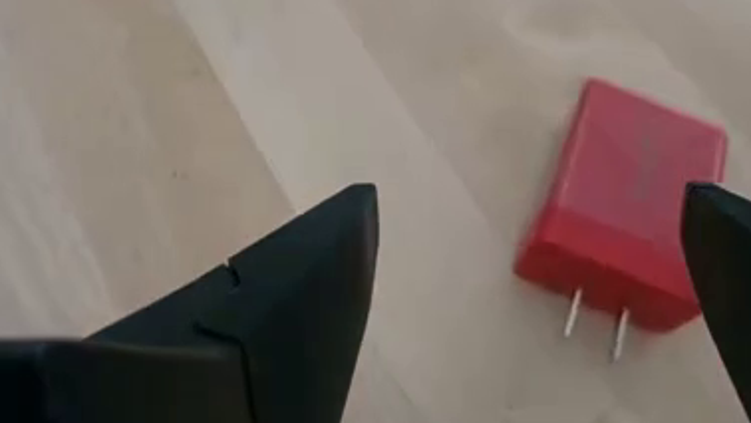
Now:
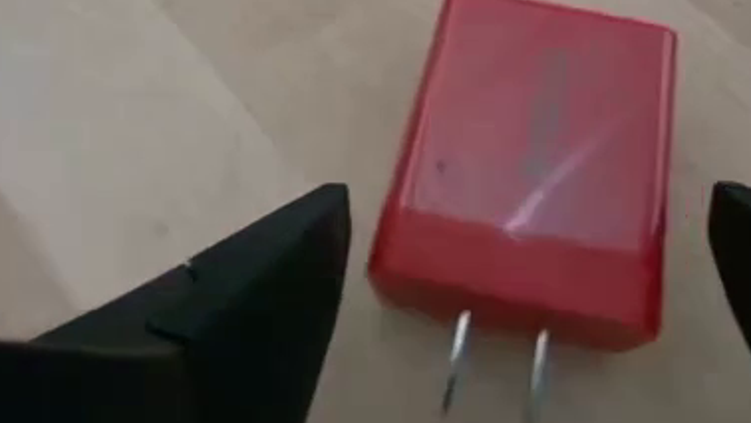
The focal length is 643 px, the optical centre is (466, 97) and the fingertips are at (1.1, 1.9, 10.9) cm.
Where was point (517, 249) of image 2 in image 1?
[626, 244]
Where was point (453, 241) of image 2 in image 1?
[588, 229]
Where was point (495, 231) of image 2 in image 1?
[613, 230]
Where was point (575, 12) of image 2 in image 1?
[665, 111]
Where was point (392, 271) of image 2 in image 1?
[549, 243]
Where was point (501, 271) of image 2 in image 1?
[616, 255]
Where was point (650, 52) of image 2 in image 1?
[709, 144]
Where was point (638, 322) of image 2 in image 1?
[692, 298]
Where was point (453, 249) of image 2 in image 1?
[588, 234]
